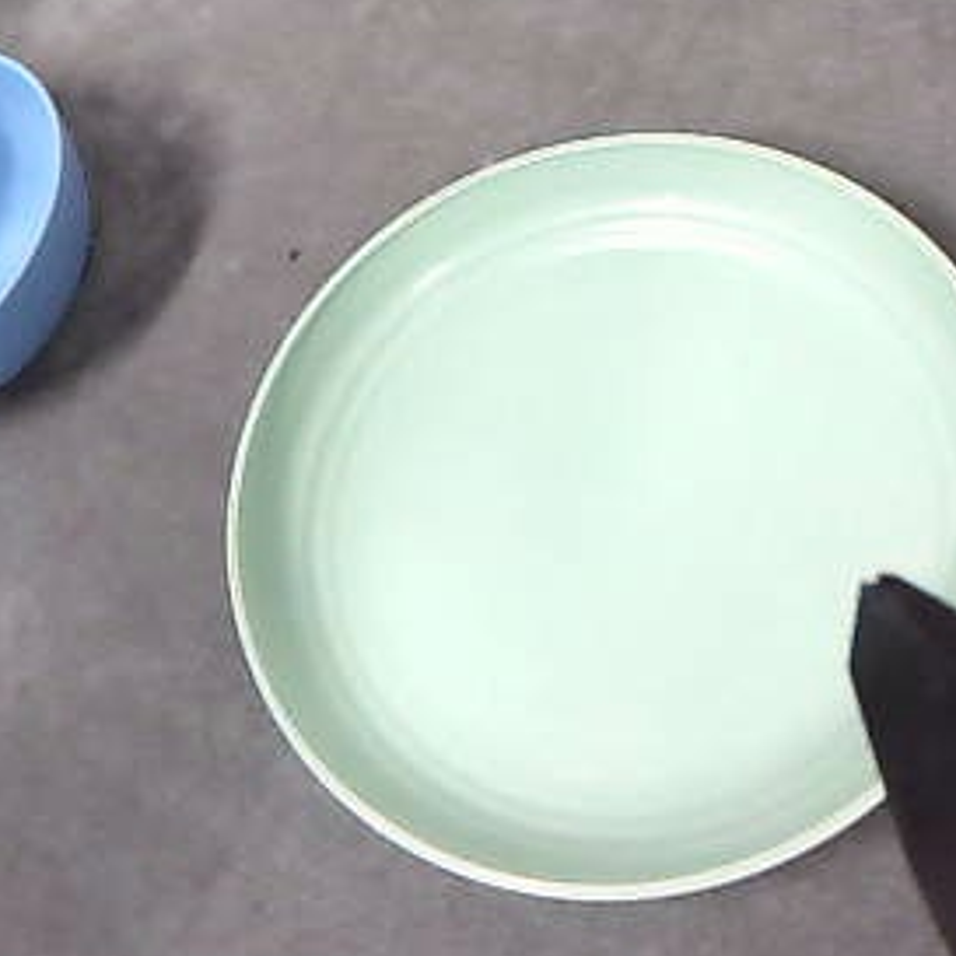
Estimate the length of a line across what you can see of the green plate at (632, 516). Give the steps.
Actual size ≈ 19.9 cm
Edges: (386, 834), (863, 185)
Apparent size = √((863 − 386)² + (834 − 185)²) = 805 px
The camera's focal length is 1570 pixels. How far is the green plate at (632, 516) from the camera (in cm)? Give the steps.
Depth = focal length × actual size / apparent size = 1570 × 19.9 / 805 = 38.8 cm
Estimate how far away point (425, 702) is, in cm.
40.2
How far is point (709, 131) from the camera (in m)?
0.461
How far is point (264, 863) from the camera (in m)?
0.407
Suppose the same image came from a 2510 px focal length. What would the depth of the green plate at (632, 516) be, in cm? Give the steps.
Depth = focal length × actual size / apparent size = 2510 × 19.9 / 805 = 62.0 cm
